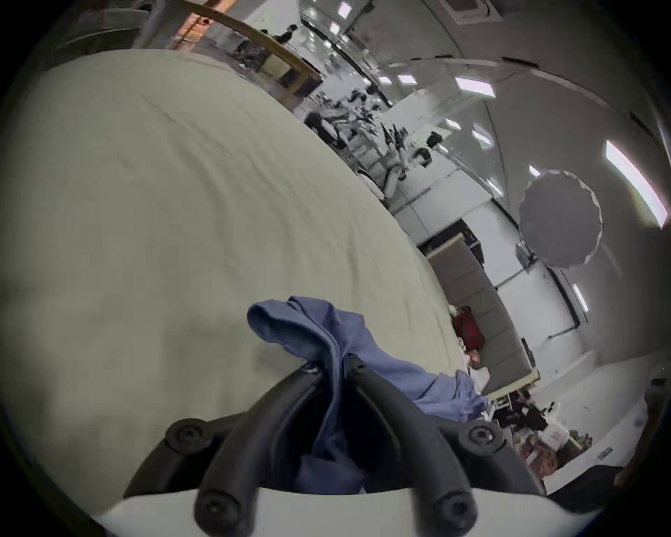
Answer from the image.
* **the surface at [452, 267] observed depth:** 133.7cm.
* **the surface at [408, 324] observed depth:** 39.3cm.
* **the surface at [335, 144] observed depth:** 412.5cm.
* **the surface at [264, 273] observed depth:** 17.0cm.
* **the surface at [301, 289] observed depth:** 19.8cm.
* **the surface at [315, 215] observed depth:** 31.6cm.
